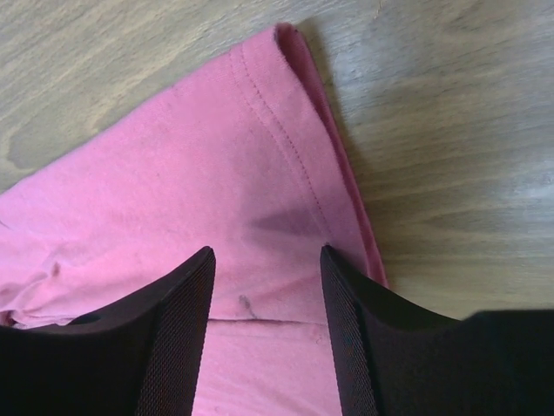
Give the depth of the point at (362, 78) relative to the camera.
11.8 cm.

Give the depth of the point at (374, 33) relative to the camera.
11.0 cm.

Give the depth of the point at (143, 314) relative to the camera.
8.0 cm.

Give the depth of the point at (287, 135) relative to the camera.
13.2 cm.

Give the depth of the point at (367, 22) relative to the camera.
11.0 cm.

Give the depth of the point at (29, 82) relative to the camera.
19.5 cm.

